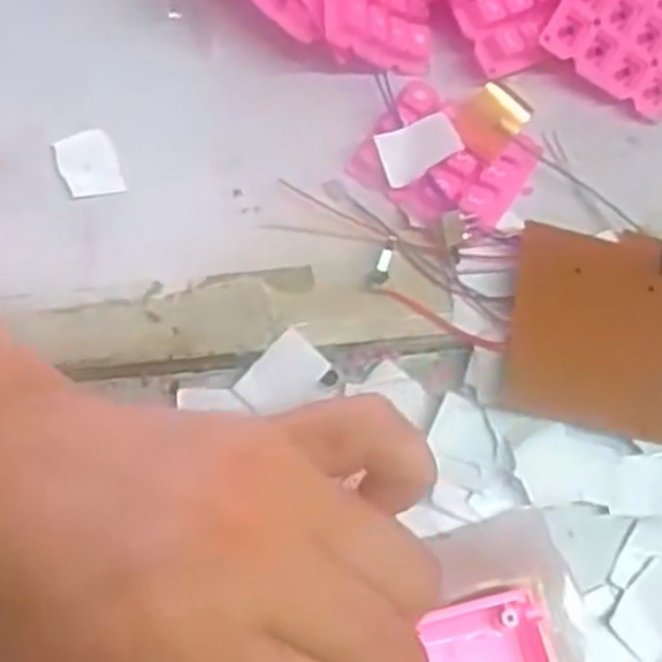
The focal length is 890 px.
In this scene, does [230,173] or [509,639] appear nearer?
[509,639]

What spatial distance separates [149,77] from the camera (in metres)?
0.343

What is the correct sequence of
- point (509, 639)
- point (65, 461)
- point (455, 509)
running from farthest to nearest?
point (455, 509), point (509, 639), point (65, 461)

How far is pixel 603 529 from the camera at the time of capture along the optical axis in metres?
0.299

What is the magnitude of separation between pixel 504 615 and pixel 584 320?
0.110 m

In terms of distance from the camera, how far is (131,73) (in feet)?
1.131

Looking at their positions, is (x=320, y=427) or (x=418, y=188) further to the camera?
(x=418, y=188)

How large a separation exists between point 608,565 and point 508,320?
0.088 meters

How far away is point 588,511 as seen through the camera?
0.987 feet

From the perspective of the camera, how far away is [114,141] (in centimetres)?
33.4

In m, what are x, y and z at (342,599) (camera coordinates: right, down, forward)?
(0.002, 0.057, 0.188)

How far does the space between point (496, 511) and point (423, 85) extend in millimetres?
162

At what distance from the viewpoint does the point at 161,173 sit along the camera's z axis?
13.03 inches

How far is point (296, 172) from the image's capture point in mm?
330

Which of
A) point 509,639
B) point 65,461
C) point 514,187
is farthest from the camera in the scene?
point 514,187

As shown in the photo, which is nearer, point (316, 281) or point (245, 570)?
point (245, 570)

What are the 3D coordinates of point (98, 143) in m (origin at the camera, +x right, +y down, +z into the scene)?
(-0.088, -0.071, 0.333)

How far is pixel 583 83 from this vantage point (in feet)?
1.120

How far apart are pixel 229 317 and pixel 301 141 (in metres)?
0.075

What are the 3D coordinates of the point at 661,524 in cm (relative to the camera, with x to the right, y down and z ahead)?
(11.0, 6.4, 29.8)

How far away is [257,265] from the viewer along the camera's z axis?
32.0 cm

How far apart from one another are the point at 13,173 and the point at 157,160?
0.053m

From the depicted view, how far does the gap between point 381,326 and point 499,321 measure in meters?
0.040
